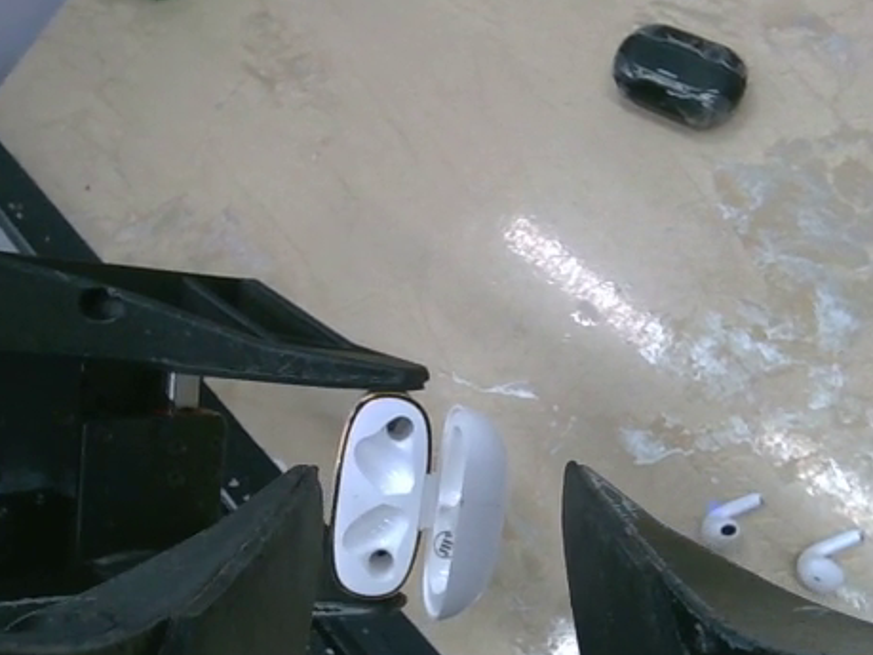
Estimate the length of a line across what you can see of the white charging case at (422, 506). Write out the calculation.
True size ≈ 4.2 cm
Edges: (335, 495), (503, 517)
Size in pixels = √((503 − 335)² + (517 − 495)²) = 169 px
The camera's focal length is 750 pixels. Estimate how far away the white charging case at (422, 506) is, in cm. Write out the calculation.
Distance from the camera = focal length × true size / size in pixels = 750 × 4.2 / 169 = 18.6 cm
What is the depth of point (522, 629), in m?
0.352
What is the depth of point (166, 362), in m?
0.179
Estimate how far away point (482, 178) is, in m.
0.408
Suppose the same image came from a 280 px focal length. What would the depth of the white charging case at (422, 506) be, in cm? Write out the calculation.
Distance from the camera = focal length × true size / size in pixels = 280 × 4.2 / 169 = 7.0 cm
